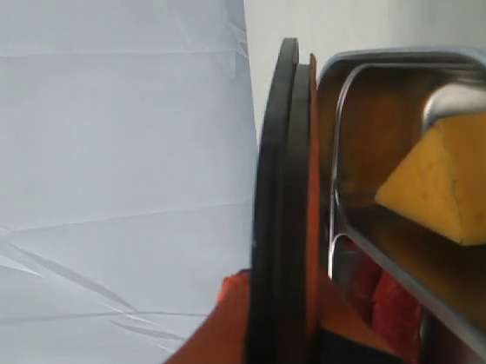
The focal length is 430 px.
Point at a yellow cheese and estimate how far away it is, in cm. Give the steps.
Location: (465, 182)
Opposite edges: (442, 118), (460, 244)
Apparent size = sqrt((460 - 442)^2 + (244 - 118)^2) = 127 px
Real size ≈ 4.9 cm
Distance from the camera = focal length * real size / apparent size = 430 * 4.9 / 127 = 16.6 cm
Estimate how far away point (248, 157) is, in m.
0.69
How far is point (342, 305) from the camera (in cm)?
9.4
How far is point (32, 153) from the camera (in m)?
0.61
